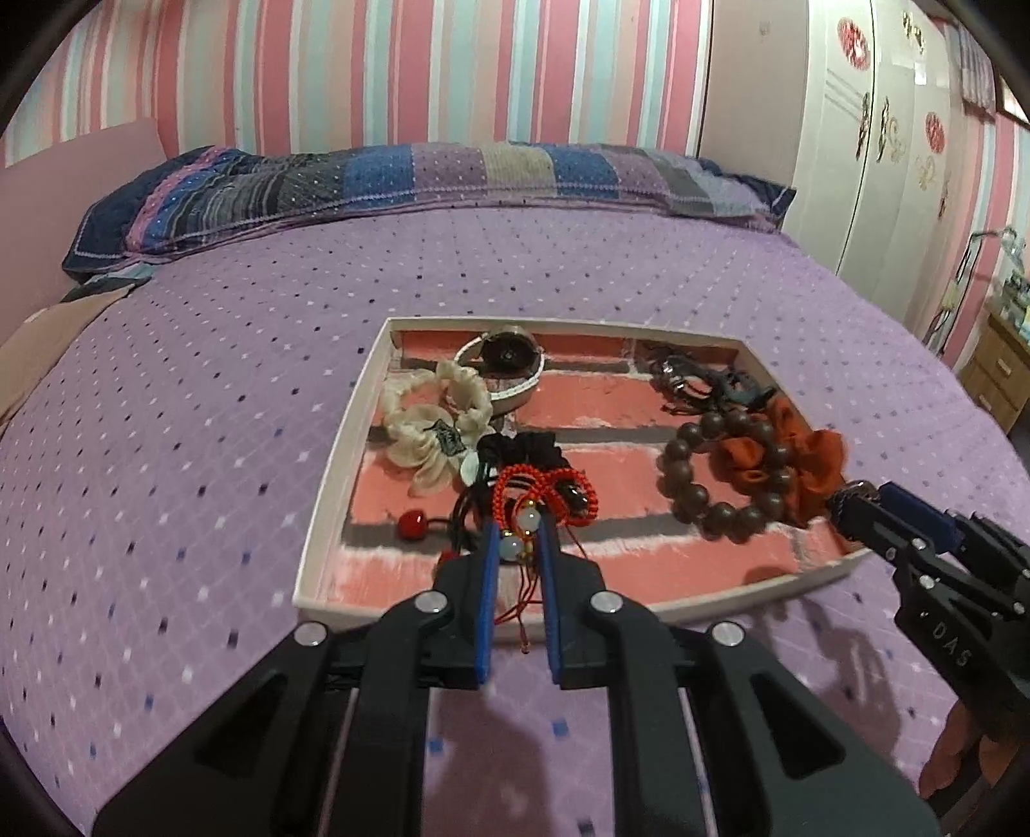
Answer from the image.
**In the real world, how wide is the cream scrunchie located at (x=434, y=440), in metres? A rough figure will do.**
0.06

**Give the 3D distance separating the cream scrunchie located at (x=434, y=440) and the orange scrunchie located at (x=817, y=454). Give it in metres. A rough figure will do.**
0.25

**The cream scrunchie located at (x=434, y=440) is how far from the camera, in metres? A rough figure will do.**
0.22

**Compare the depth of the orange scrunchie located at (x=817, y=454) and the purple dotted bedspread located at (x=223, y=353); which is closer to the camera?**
orange scrunchie

